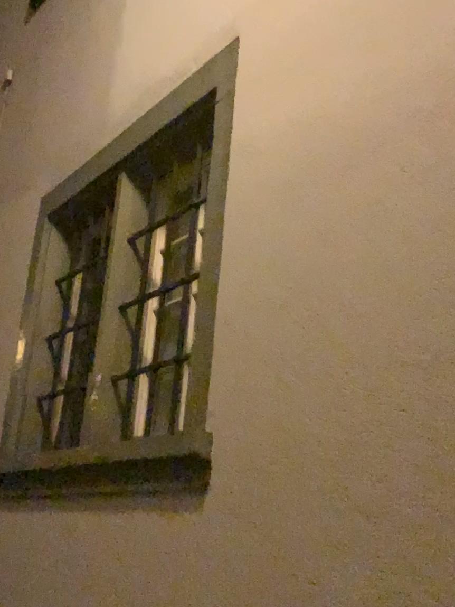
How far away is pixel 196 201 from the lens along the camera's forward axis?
306cm

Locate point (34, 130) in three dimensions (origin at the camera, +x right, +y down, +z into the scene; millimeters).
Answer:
(-1126, -1009, 4825)

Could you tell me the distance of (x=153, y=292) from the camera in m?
3.15

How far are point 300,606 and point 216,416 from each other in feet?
2.08

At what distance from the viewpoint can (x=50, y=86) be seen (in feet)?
15.7

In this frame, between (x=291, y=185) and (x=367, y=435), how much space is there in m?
0.78

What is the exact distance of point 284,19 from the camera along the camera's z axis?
2.56 meters

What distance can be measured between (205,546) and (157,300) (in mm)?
1070

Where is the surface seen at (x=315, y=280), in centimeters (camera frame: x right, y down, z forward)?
(22, -6, 214)

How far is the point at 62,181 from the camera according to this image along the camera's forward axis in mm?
3922

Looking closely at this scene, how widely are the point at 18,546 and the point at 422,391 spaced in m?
2.18

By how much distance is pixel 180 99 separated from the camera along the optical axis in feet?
10.1

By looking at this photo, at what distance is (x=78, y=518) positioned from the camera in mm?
2985

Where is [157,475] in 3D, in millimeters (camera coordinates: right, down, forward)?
(-211, 510, 2555)

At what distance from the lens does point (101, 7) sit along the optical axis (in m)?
4.26

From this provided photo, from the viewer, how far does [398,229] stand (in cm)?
191

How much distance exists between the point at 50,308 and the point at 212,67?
1.64 m

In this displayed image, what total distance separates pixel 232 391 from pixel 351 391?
0.51 meters
